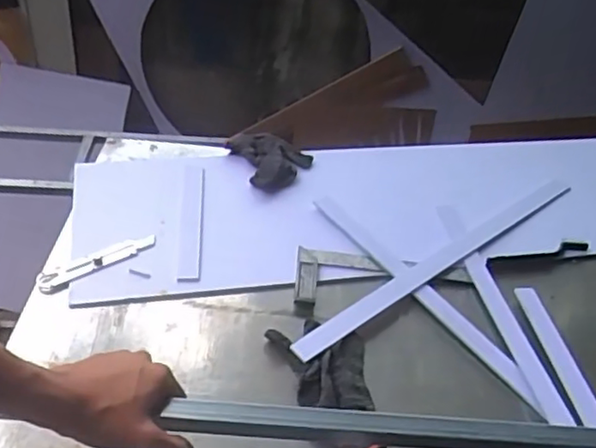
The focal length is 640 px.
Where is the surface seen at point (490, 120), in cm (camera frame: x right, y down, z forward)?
(48.7, -26.2, 162.4)

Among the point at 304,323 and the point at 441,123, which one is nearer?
the point at 304,323

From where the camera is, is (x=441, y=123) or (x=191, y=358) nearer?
(x=191, y=358)

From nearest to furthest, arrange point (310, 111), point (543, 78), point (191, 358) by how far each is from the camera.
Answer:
point (191, 358), point (543, 78), point (310, 111)

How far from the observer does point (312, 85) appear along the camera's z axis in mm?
1732

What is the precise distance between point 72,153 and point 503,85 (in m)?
1.010

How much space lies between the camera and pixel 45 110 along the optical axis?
1640 mm

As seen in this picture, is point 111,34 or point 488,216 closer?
point 488,216

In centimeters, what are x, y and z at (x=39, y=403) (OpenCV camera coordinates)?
(-17.4, 12.1, 43.0)

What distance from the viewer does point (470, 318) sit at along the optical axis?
81.0cm

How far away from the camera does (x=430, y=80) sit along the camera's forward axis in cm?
158.6

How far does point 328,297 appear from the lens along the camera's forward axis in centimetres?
81.2

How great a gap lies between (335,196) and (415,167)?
0.144m

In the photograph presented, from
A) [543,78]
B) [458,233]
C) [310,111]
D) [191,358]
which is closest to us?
[191,358]

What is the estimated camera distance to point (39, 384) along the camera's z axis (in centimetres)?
43.3

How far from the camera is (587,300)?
837 millimetres

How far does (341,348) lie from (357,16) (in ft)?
3.199

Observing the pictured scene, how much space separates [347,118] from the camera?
1680 millimetres

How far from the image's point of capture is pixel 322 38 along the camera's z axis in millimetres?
1576

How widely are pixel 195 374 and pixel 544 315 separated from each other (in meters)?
0.449

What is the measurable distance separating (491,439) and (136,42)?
134.8 cm

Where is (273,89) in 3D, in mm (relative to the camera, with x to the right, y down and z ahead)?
(-66, -367, 1747)

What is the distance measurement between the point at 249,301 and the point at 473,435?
35.3 cm
